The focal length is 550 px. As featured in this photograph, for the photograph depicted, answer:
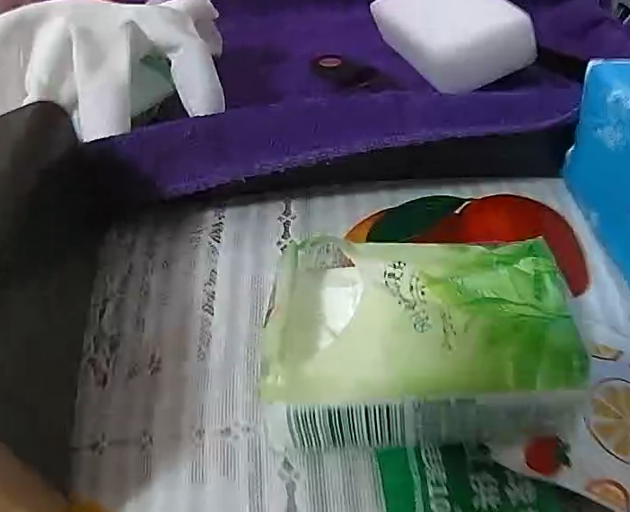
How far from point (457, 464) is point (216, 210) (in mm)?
129

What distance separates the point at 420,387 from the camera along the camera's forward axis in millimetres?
111

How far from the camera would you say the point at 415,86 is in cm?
25.6

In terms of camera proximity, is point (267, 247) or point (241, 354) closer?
point (241, 354)

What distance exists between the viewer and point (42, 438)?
0.398ft

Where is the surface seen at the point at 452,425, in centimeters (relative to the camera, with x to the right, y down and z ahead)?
(3.1, 3.8, 11.7)

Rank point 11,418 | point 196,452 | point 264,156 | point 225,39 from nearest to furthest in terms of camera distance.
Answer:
point 11,418 → point 196,452 → point 264,156 → point 225,39

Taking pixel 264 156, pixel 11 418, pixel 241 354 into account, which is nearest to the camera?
pixel 11 418

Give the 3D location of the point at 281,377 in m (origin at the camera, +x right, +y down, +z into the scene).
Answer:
(-0.007, 0.026, 0.117)

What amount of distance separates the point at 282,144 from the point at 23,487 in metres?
0.127

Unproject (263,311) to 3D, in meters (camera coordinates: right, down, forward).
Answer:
(-0.016, 0.016, 0.169)

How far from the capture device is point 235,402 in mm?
147

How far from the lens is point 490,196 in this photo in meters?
0.199

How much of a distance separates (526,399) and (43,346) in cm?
12.2

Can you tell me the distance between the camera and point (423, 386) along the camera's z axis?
11.1cm

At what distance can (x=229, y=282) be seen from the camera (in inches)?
7.05

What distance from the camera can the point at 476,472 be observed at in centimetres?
11.9

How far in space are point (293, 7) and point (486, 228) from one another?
9.07 inches

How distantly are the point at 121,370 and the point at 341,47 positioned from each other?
0.211 m

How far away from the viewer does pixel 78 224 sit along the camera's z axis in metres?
0.171

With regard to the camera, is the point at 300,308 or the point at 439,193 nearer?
the point at 300,308

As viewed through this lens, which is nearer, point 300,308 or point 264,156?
point 300,308

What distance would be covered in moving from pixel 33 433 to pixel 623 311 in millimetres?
174
